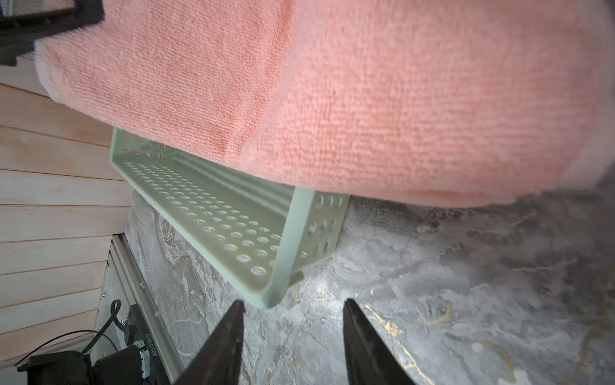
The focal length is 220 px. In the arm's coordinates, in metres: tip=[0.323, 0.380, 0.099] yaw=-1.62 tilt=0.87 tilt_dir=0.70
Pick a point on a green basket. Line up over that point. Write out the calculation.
Green basket: pixel (218, 198)
Spot straight below the gripper: (361, 273)
Offset right in the image ≈ -0.136 m
Offset up in the image ≈ 0.058 m
Image right, in the arm's axes = (cos(yaw), sin(yaw)) = (cos(-1.62), sin(-1.62)) = (-0.049, -0.999)
Image up, in the arm's axes = (-sin(yaw), cos(yaw)) = (0.999, -0.049)
Move = offset right × image right + offset up × image up = -0.136 × (-0.049, -0.999) + 0.058 × (0.999, -0.049) = (0.065, 0.133) m
Target = tip + move = (0.323, 0.380) + (0.065, 0.133) = (0.388, 0.513) m
Length of the move = √(0.065² + 0.133²) = 0.148 m
Already lined up (within 0.02 m)? 0.148 ≥ 0.02, so no
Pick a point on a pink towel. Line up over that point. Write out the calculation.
Pink towel: pixel (423, 102)
Spot straight below the gripper: (361, 273)
Offset right in the image ≈ 0.057 m
Offset up in the image ≈ 0.068 m
Image right, in the arm's axes = (cos(yaw), sin(yaw)) = (cos(-1.62), sin(-1.62)) = (-0.049, -0.999)
Image up, in the arm's axes = (-sin(yaw), cos(yaw)) = (0.999, -0.049)
Move = offset right × image right + offset up × image up = 0.057 × (-0.049, -0.999) + 0.068 × (0.999, -0.049) = (0.065, -0.060) m
Target = tip + move = (0.323, 0.380) + (0.065, -0.060) = (0.388, 0.320) m
Length of the move = √(0.065² + (-0.060)²) = 0.088 m
Already lined up (within 0.02 m)? 0.088 ≥ 0.02, so no
